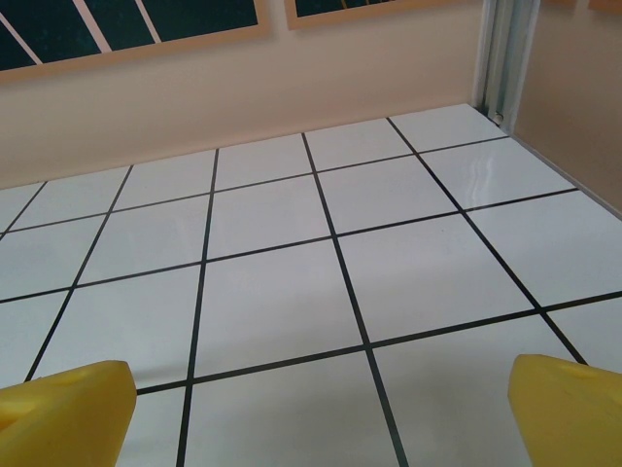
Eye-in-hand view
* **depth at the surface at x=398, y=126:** 0.424 metres.
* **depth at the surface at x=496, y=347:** 0.202 metres.
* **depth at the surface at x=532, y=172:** 0.323 metres.
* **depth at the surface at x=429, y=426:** 0.176 metres.
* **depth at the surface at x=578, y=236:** 0.257 metres.
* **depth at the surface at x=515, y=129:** 0.447 metres.
